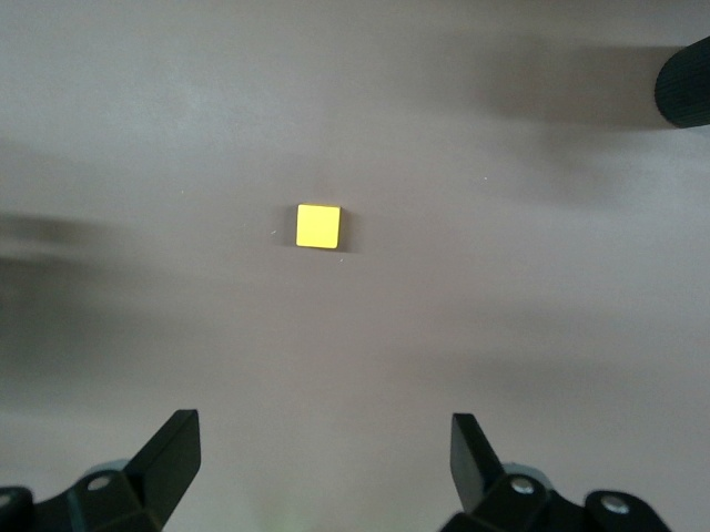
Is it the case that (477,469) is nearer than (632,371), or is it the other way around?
(477,469)

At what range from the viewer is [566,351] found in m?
0.59

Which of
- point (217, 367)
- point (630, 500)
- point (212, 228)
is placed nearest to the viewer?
point (630, 500)

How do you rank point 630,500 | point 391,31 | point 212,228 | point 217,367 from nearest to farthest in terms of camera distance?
point 630,500 < point 391,31 < point 212,228 < point 217,367

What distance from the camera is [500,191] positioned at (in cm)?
55.1

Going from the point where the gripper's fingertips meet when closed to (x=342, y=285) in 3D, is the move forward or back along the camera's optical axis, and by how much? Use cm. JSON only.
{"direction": "forward", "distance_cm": 41.5}

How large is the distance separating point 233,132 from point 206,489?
0.52 metres

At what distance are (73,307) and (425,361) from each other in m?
0.50

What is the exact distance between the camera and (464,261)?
1.866ft

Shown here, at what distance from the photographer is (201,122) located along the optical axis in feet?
1.78

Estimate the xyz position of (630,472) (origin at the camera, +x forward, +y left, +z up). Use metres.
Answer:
(0.621, -0.398, -0.300)

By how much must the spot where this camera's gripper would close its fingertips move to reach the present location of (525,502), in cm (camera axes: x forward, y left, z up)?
(-6.5, -5.0, 0.5)

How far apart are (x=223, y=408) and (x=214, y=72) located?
0.46 meters

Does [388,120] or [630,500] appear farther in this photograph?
[388,120]

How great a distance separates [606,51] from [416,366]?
464 mm

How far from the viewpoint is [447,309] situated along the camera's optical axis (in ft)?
1.91

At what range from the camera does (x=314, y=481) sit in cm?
63.6

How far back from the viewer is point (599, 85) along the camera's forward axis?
52.4cm

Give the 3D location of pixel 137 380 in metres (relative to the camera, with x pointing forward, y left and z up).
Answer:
(0.612, 0.317, -0.162)

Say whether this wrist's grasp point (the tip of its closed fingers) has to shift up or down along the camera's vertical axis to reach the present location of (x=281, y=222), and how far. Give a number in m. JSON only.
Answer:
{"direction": "up", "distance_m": 0.120}

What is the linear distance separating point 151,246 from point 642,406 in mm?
717

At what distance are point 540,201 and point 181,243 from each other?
1.560 ft

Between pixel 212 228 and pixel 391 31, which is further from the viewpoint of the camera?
pixel 212 228

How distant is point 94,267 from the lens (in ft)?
1.91

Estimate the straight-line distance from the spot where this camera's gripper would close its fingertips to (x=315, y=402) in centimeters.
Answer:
47.0

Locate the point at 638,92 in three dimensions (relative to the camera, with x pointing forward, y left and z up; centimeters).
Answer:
(52.5, -34.7, 21.7)

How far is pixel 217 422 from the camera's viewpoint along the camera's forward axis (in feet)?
2.04
